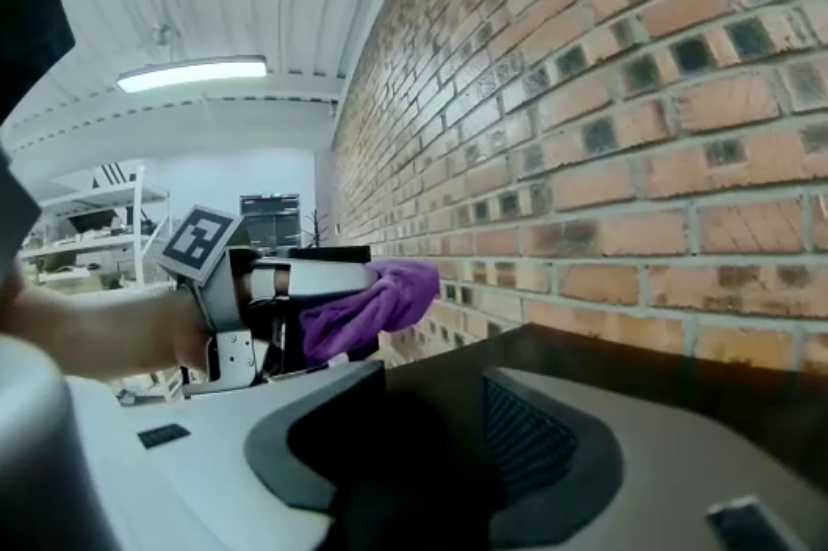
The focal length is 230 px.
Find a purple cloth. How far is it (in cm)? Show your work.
Pixel: (343, 324)
Endpoints: (304, 331), (436, 274)
Size in pixels = √((436 − 304)² + (331 − 274)²) = 144 px
Real size ≈ 12.4 cm
Depth = focal length × real size / size in pixels = 230 × 12.4 / 144 = 19.8 cm
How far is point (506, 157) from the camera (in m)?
0.387
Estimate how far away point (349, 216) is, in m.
1.734
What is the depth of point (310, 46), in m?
1.517
